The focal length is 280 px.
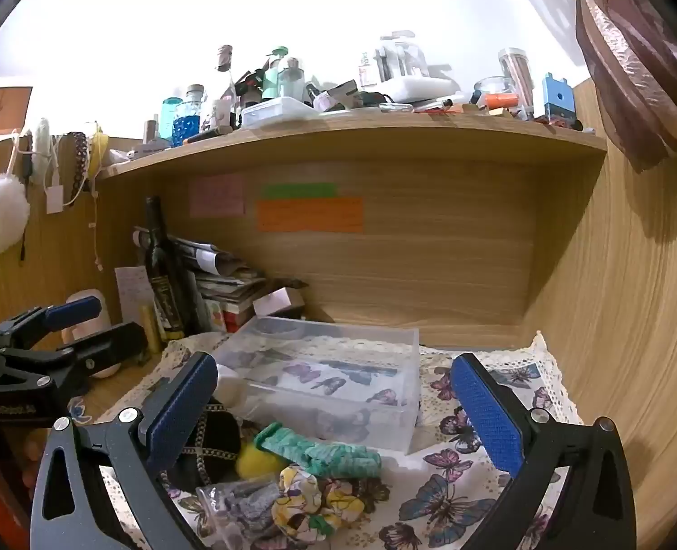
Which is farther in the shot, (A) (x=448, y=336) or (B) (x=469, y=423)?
(A) (x=448, y=336)

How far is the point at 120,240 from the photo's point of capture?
16.97 inches

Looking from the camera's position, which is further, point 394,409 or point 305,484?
point 394,409

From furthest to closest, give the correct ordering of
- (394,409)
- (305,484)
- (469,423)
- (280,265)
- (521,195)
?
(280,265)
(521,195)
(469,423)
(394,409)
(305,484)

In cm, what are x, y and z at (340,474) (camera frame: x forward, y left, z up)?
(19.5, -0.2, -17.1)

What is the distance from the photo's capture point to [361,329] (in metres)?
0.40

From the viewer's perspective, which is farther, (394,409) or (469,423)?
(469,423)

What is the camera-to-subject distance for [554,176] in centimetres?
31.1

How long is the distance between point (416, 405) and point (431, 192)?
0.34 metres

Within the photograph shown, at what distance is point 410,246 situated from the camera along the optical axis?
475 mm

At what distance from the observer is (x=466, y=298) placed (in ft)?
1.55

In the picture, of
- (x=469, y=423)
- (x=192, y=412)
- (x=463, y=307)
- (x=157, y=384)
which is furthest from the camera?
(x=463, y=307)

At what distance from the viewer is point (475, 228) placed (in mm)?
437

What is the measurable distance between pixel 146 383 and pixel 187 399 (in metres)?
0.38

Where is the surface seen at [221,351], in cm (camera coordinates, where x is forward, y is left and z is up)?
(34.2, 15.7, -10.3)

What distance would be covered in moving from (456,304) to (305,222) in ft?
1.05

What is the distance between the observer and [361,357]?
17.44 inches

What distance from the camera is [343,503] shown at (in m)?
0.18

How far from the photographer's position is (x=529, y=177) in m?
0.38

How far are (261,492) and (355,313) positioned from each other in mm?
381

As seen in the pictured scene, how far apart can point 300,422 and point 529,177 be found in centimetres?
51.8

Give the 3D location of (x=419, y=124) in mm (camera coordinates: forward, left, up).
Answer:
(228, -76, 142)

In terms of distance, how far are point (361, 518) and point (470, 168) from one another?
50.5cm
